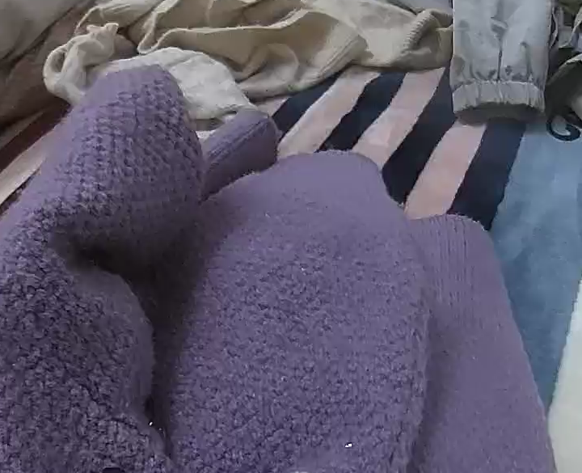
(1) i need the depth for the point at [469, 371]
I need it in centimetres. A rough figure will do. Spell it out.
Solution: Eighteen centimetres
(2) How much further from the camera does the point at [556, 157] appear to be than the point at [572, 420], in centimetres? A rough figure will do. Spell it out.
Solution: Fifteen centimetres
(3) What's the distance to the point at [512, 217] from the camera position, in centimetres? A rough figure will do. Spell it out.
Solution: Thirty centimetres
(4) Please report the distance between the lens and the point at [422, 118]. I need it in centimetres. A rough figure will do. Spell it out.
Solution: Forty-two centimetres
